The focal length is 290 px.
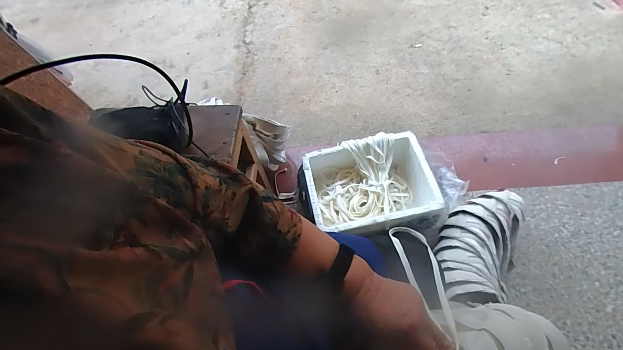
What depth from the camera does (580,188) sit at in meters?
0.921

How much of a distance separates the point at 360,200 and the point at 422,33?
1.058 metres

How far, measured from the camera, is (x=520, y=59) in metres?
1.300

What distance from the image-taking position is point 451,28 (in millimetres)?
1450

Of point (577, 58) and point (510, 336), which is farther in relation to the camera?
point (577, 58)

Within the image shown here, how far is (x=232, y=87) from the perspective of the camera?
130.5 centimetres

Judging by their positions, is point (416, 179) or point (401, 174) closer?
point (416, 179)

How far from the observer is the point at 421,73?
50.08 inches

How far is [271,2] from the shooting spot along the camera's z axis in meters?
1.682

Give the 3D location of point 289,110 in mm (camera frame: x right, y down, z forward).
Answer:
(-90, -262, 1184)

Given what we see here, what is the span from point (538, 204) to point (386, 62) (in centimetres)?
82.0

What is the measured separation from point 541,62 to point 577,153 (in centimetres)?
54.4

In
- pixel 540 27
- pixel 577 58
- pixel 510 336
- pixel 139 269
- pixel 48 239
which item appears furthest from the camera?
pixel 540 27

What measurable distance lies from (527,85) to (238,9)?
153.0 centimetres

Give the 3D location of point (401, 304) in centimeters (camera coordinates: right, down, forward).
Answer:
(10.6, 15.3, 34.5)

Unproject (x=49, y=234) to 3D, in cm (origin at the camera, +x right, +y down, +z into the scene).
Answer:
(-15.1, 3.4, 16.7)

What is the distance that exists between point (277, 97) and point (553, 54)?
1261 millimetres

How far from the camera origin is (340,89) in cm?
123.6

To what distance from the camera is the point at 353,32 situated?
1466 mm

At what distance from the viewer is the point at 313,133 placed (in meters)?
1.105

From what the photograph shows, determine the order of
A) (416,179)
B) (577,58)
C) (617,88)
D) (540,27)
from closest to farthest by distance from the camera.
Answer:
(416,179) → (617,88) → (577,58) → (540,27)

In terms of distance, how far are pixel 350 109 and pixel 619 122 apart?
3.139ft

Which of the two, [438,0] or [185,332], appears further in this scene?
[438,0]
